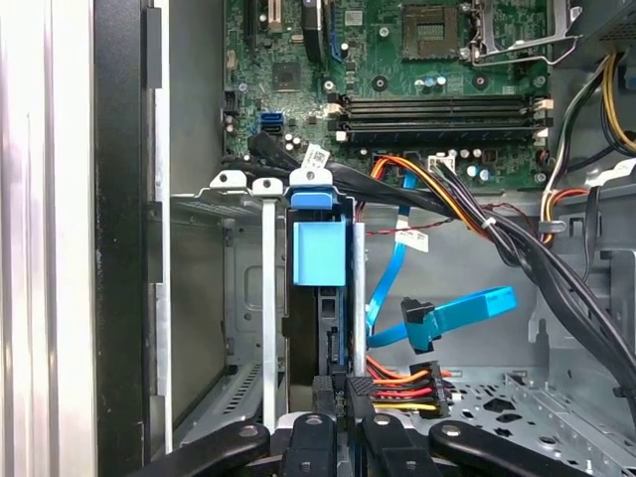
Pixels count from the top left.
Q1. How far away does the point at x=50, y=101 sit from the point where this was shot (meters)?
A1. 0.332 m

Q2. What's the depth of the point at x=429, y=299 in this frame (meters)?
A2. 0.315 m

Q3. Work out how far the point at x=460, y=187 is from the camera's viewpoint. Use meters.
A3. 0.247 m

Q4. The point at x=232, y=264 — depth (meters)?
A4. 0.319 m

